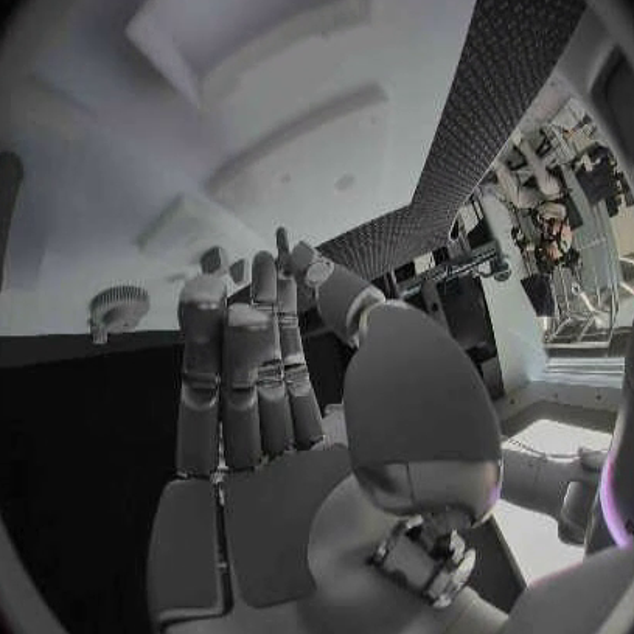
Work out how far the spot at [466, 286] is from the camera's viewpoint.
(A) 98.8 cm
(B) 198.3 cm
A
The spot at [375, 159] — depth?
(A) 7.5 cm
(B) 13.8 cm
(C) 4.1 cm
B
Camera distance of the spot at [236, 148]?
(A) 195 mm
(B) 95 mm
B
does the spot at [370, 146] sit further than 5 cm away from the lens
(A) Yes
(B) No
A
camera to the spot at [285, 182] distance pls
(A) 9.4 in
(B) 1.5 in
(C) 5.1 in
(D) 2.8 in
C
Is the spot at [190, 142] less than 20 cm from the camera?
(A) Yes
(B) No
A
